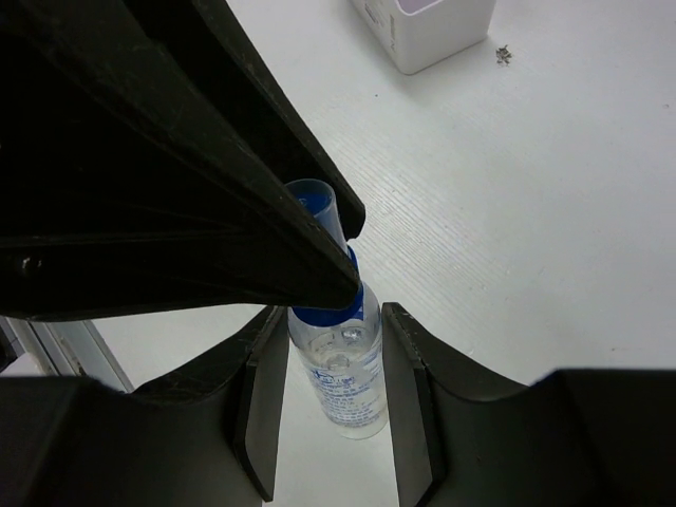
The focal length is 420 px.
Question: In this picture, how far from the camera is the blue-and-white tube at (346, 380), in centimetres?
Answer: Approx. 14.2 centimetres

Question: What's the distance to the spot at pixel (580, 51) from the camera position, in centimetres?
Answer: Approx. 36.9 centimetres

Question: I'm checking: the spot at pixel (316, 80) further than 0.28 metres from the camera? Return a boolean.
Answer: True

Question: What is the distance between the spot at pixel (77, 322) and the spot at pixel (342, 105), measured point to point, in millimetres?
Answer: Approx. 308 millimetres

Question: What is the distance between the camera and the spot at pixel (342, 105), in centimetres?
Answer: Approx. 39.0 centimetres

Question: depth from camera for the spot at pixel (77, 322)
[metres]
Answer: Approx. 0.360 metres

